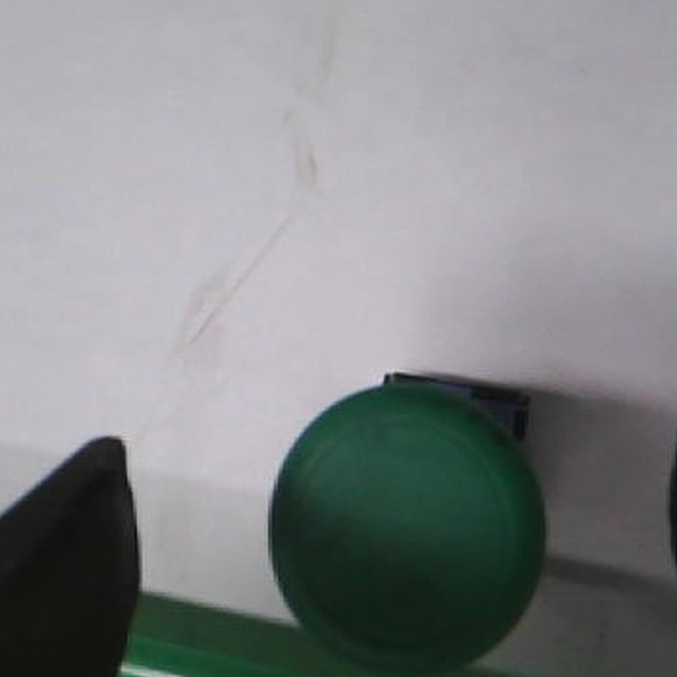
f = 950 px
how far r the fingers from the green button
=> 0.015 metres
